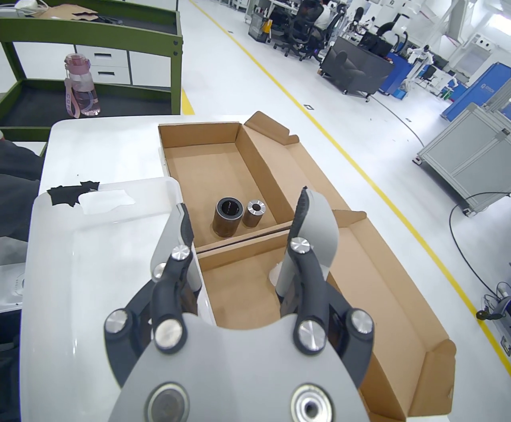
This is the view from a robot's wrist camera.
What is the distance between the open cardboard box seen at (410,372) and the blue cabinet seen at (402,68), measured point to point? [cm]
479.5 cm

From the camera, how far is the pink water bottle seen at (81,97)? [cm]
68.9 cm

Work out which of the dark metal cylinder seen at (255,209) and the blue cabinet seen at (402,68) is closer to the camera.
the dark metal cylinder

